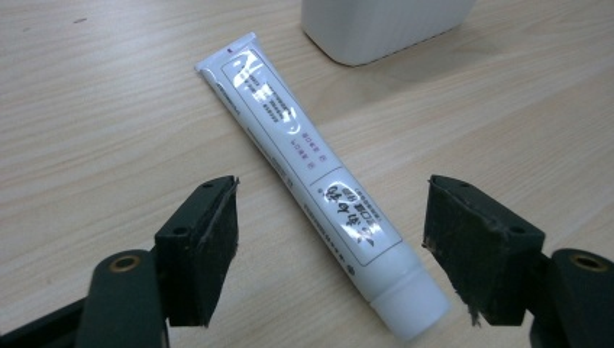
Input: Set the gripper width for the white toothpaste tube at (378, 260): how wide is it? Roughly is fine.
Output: 3 cm
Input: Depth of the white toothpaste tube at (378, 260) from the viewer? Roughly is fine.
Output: 13 cm
